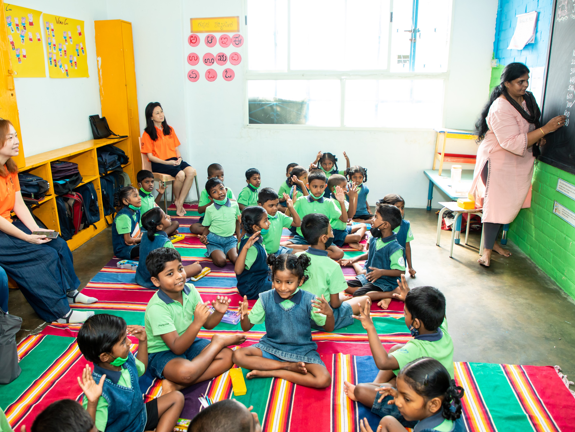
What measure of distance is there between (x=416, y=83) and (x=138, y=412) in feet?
17.1

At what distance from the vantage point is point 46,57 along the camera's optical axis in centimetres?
462

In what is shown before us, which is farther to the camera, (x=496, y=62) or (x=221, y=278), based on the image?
(x=496, y=62)

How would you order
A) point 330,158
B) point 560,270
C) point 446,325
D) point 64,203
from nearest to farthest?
point 446,325, point 560,270, point 64,203, point 330,158

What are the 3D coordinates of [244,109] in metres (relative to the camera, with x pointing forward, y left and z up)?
(6.05, 0.59, 1.45)

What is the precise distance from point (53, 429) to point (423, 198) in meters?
5.41

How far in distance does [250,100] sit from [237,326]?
12.6 ft

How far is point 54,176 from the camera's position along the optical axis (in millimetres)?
4323

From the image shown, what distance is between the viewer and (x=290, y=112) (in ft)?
20.0

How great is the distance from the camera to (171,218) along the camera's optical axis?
213 inches

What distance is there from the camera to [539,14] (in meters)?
4.13

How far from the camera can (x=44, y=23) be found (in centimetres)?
457

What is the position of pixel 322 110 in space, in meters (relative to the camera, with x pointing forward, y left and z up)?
(6.03, -0.47, 1.44)

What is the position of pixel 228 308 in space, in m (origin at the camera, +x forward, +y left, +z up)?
(3.29, 0.44, -0.69)

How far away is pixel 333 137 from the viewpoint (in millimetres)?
5973

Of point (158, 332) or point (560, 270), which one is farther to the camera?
point (560, 270)

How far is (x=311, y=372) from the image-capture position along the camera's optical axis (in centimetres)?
238

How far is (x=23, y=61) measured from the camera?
4.28m

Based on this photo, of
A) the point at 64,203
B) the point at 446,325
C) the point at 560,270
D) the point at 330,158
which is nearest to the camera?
the point at 446,325

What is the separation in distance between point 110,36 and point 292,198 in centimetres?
319

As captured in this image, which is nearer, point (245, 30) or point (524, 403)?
point (524, 403)

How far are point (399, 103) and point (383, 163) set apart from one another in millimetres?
812

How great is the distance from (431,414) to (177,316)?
52.1 inches
